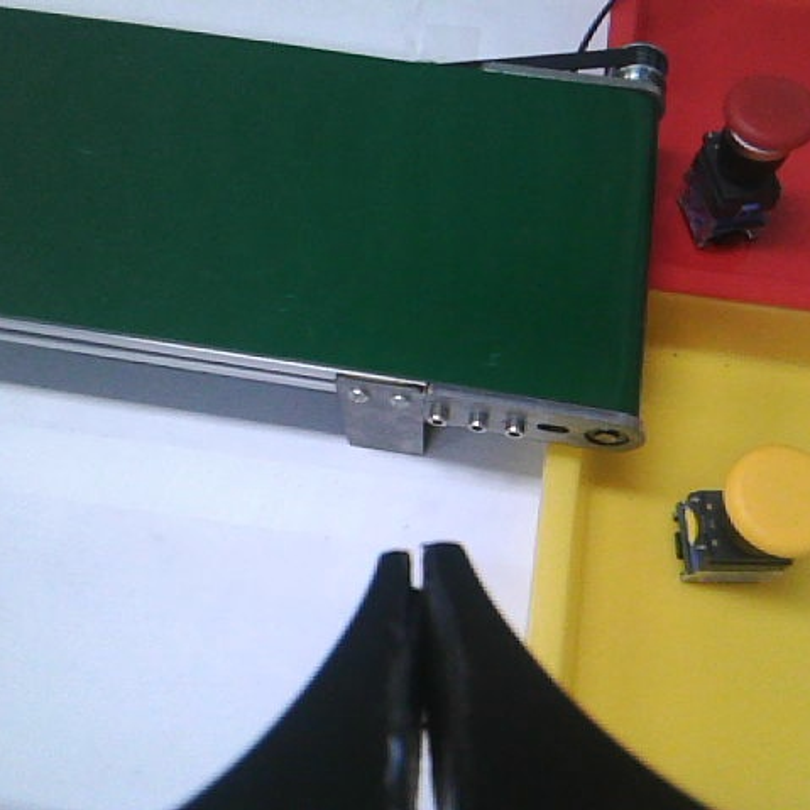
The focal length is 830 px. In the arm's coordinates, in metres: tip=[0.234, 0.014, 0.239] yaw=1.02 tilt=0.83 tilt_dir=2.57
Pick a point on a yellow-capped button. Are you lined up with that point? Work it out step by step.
Yellow-capped button: pixel (782, 498)
Spot straight below the gripper: (428, 742)
Error right in the image ≈ 0.117 m
Error up in the image ≈ 0.066 m
Image right, in the arm's axes = (cos(yaw), sin(yaw)) = (cos(1.02), sin(1.02)) = (0.523, 0.852)
Image up, in the arm's axes = (-sin(yaw), cos(yaw)) = (-0.852, 0.523)
Move = error right × image right + error up × image up = 0.117 × (0.523, 0.852) + 0.066 × (-0.852, 0.523) = (0.005, 0.134) m
Target = tip + move = (0.234, 0.014) + (0.005, 0.134) = (0.239, 0.148) m
Length of the move = √(0.005² + 0.134²) = 0.134 m
Lined up (within 0.02 m)? 0.134 ≥ 0.02, so no
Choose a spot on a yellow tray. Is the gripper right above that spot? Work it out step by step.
Yellow tray: pixel (800, 692)
Spot straight below the gripper: (428, 742)
Error right in the image ≈ 0.143 m
Error up in the image ≈ 0.015 m
Image right, in the arm's axes = (cos(yaw), sin(yaw)) = (cos(1.02), sin(1.02)) = (0.523, 0.852)
Image up, in the arm's axes = (-sin(yaw), cos(yaw)) = (-0.852, 0.523)
Move = error right × image right + error up × image up = 0.143 × (0.523, 0.852) + 0.015 × (-0.852, 0.523) = (0.062, 0.130) m
Target = tip + move = (0.234, 0.014) + (0.062, 0.130) = (0.296, 0.144) m
Length of the move = √(0.062² + 0.130²) = 0.144 m
Lined up (within 0.02 m)? 0.144 ≥ 0.02, so no
